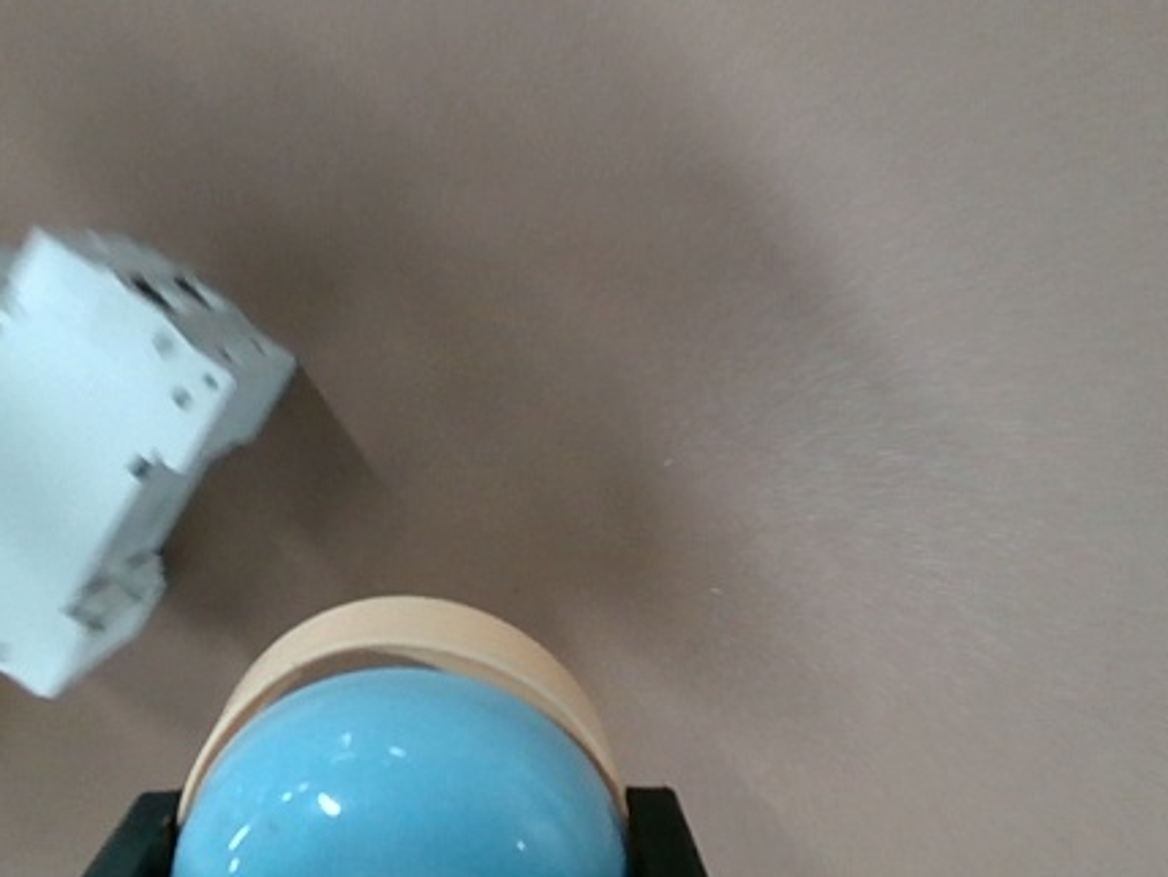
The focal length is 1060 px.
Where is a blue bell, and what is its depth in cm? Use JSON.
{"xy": [401, 867], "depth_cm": 11.5}
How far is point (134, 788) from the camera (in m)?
0.23
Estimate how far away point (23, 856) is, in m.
0.24
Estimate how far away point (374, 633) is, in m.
0.14
